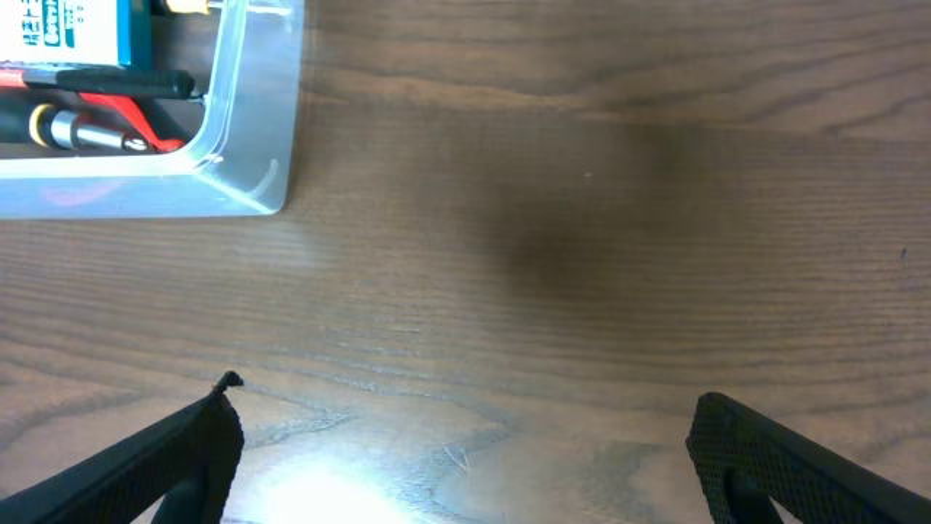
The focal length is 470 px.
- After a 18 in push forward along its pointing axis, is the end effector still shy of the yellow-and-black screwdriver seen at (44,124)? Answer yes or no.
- No.
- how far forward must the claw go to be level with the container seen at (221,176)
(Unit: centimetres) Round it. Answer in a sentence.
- Ignoring sideways offset, the container seen at (221,176) is ahead of the fingertips along the gripper's axis by 13 cm.
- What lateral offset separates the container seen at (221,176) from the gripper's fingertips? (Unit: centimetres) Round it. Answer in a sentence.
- Laterally, the container seen at (221,176) lies away from the gripper tips by 11 cm to the left.
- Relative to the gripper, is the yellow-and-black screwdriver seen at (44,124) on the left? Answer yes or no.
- Yes.
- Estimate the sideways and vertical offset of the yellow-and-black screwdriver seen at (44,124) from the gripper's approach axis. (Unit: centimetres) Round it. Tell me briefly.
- It's 24 cm to the left and 3 cm up.
